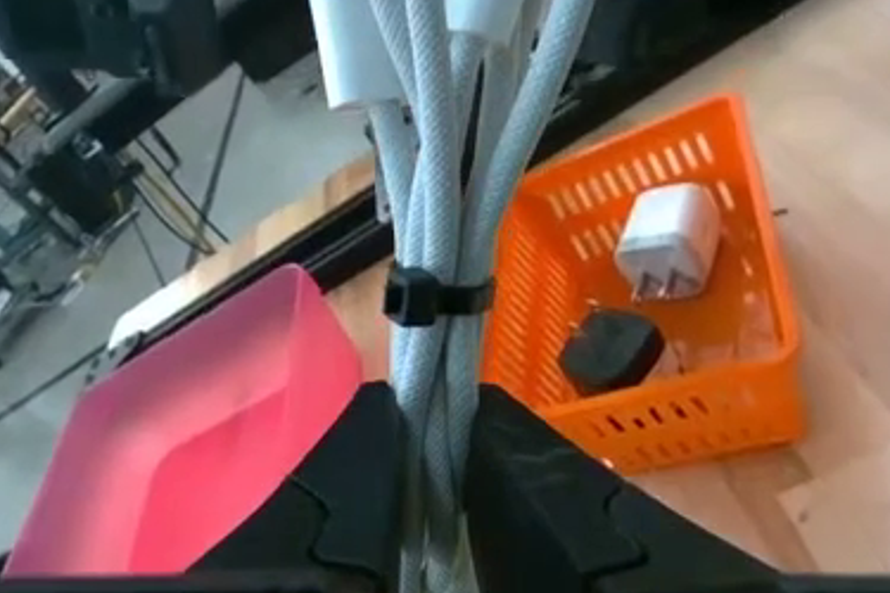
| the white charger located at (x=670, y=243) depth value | 12 in |
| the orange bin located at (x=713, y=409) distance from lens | 10 in |
